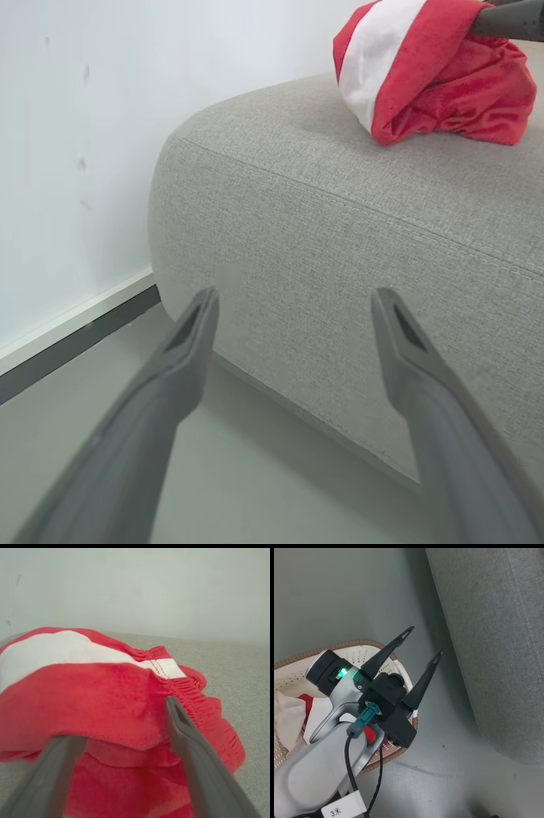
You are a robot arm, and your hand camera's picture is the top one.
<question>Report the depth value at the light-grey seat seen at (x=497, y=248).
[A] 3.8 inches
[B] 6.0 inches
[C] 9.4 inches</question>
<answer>C</answer>
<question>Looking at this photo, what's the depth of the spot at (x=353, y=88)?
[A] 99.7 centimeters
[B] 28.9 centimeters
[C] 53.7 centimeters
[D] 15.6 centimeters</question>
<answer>B</answer>
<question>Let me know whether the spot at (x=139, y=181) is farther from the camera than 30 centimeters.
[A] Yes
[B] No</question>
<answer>A</answer>
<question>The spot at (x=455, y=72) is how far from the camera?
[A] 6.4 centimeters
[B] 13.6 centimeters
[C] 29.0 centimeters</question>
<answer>C</answer>
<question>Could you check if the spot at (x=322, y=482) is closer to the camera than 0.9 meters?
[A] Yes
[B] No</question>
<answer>A</answer>
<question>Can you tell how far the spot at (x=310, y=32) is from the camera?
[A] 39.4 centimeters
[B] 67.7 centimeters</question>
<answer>B</answer>
